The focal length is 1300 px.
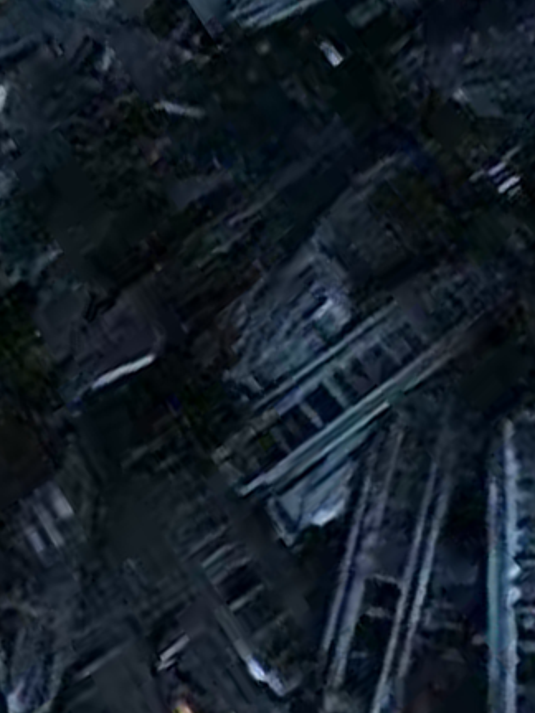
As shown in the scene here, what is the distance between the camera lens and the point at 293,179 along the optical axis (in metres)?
0.344

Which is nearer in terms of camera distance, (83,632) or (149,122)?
(83,632)

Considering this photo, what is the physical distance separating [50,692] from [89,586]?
26 mm

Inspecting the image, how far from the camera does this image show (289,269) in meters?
0.333

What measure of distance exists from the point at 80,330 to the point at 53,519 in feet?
0.168

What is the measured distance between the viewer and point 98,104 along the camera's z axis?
37.7 cm

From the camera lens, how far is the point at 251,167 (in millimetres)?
348

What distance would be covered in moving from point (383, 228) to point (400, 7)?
6.4 centimetres

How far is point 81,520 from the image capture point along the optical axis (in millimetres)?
332

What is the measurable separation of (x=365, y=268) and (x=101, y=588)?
0.102 meters

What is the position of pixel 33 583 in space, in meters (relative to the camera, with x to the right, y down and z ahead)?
(-0.059, 0.057, 0.330)

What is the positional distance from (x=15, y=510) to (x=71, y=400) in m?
0.032

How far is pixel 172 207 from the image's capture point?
0.351 m

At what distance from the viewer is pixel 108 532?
328mm

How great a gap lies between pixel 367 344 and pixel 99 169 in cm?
10.2

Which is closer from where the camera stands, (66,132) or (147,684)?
(147,684)

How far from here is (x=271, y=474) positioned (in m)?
0.313

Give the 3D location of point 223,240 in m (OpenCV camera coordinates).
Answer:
(-0.012, -0.031, 0.345)

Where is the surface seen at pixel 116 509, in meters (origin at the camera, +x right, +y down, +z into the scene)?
(-0.038, 0.038, 0.329)

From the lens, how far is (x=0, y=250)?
1.237ft
